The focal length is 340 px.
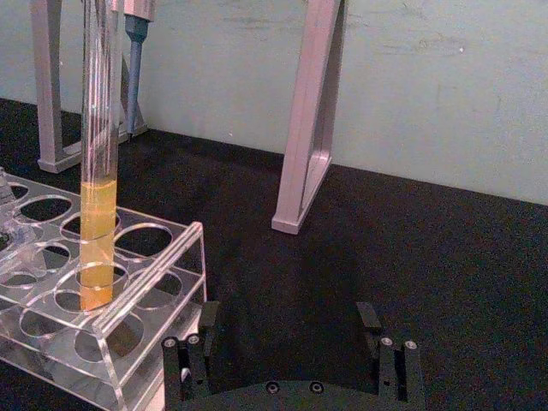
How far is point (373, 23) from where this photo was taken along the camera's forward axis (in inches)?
14.22

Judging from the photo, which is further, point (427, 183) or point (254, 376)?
point (427, 183)

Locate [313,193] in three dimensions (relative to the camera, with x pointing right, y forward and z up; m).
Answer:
(0.044, 0.351, 0.012)

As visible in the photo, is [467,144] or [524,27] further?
[467,144]

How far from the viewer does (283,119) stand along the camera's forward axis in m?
0.45

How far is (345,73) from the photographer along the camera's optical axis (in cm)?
39.3

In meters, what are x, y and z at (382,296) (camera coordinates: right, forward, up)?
(0.082, 0.251, -0.068)

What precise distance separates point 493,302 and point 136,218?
0.860 feet

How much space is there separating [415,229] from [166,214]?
0.793 ft

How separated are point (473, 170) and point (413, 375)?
0.35 metres

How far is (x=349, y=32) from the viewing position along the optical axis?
0.37m

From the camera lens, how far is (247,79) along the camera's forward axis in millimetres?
437

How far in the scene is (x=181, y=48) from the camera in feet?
1.45

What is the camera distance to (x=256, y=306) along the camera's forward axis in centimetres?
23.4

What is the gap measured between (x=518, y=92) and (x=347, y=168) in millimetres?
196

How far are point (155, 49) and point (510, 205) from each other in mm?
488

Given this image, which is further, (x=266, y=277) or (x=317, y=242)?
(x=317, y=242)

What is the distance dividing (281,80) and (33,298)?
14.24 inches

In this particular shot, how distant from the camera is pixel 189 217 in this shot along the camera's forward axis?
1.048ft

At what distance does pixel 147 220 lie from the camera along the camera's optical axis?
19.4 cm

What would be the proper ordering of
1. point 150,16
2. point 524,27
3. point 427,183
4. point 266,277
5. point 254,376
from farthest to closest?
point 427,183 > point 524,27 > point 150,16 > point 266,277 > point 254,376

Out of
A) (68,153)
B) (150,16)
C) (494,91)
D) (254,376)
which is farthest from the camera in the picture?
(68,153)

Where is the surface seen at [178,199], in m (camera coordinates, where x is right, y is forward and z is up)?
(-0.095, 0.344, 0.006)
